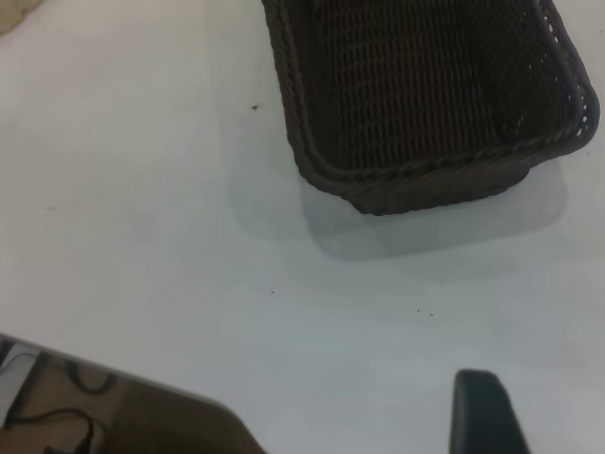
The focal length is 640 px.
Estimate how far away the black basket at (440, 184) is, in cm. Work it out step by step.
Real span ≈ 19.8 cm
Edge pixels: (283, 107), (599, 107)
Apparent span = 599 - 283 = 316 px
Distance = focal length × real span / apparent span = 640 × 19.8 / 316 = 40.1 cm
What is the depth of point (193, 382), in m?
0.44
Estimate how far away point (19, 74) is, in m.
0.57
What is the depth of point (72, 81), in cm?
56.6
